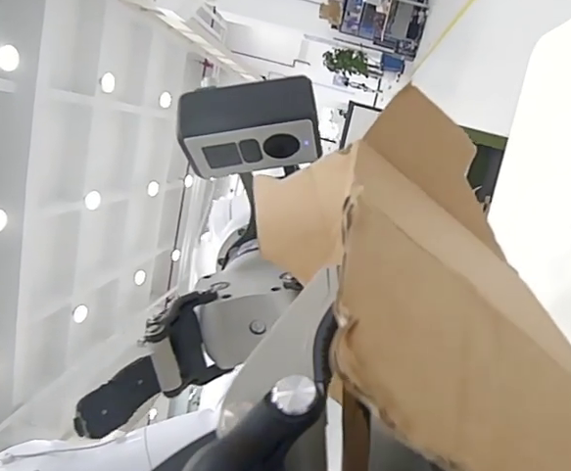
| distant one of the spot at pixel (x=47, y=135), the spot at pixel (x=142, y=142) | spot at pixel (x=142, y=142) |
| distant one of the spot at pixel (x=232, y=45), the spot at pixel (x=557, y=63) | spot at pixel (x=232, y=45) |
| distant one of the spot at pixel (x=90, y=410), the spot at pixel (x=44, y=211) | spot at pixel (x=44, y=211) |
